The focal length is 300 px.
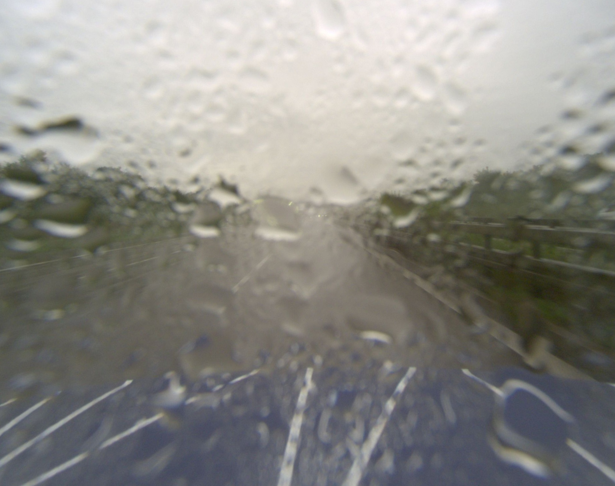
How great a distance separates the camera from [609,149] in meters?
28.8

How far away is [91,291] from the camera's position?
23.6 ft

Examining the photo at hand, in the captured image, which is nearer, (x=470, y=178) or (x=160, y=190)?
(x=160, y=190)

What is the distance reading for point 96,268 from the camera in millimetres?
10483

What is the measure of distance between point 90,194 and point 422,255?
2930 cm

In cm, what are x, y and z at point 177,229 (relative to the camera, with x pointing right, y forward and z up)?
(-1541, 3614, 179)

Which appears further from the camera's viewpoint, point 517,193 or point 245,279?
point 517,193

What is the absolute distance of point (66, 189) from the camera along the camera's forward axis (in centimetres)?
2490

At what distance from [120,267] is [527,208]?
138 feet

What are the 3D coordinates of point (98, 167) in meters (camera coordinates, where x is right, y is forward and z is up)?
(-20.45, 29.31, 7.45)

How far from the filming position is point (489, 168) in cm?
4850

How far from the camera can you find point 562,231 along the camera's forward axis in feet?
22.3

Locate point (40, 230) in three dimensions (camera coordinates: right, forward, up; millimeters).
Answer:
(-17793, 20368, 928)

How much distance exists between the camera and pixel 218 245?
16.7m

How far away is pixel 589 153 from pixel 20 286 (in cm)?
4425

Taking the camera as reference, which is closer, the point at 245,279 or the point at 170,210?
the point at 245,279

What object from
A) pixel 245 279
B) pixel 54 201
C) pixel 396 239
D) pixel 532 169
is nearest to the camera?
pixel 245 279

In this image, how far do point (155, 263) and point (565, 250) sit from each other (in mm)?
11435

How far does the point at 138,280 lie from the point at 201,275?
5.08 ft

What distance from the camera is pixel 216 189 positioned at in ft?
180

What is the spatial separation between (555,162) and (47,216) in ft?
166

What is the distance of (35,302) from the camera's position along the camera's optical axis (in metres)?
6.36

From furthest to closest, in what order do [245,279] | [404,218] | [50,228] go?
[50,228], [404,218], [245,279]
